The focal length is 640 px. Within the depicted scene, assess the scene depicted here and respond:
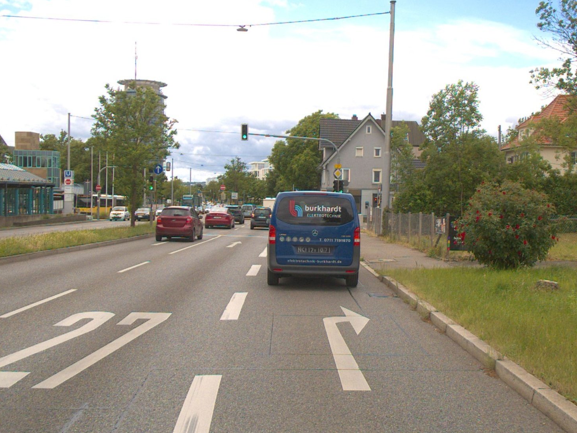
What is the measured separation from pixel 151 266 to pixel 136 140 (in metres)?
18.0

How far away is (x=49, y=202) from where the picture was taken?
5891 centimetres

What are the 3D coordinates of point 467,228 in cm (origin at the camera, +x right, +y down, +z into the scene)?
(373, 24, 1320)

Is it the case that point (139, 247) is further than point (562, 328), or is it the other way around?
point (139, 247)

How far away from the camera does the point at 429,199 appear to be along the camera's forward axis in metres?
31.9

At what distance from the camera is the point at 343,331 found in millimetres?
8229

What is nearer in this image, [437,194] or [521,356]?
[521,356]

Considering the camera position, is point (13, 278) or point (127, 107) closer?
point (13, 278)

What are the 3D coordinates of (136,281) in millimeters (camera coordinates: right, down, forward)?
(-3114, 1277, 13210)

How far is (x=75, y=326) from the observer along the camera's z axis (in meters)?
8.35

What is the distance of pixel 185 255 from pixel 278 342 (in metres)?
12.9

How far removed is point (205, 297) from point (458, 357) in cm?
567

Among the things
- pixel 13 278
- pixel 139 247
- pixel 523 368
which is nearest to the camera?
pixel 523 368

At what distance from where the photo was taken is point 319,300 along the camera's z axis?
11008 millimetres

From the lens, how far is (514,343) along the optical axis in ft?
22.0

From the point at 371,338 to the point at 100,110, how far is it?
28.0 meters

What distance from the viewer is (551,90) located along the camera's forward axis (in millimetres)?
39407

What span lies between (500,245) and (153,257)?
10.4 meters

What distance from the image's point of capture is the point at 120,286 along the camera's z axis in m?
12.5

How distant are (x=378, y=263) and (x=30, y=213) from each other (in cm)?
4190

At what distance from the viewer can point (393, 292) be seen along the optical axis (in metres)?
12.4

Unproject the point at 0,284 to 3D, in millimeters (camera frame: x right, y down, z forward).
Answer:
(-5375, 1209, 12150)

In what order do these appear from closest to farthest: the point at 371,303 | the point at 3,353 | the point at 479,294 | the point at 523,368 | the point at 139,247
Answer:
1. the point at 523,368
2. the point at 3,353
3. the point at 479,294
4. the point at 371,303
5. the point at 139,247
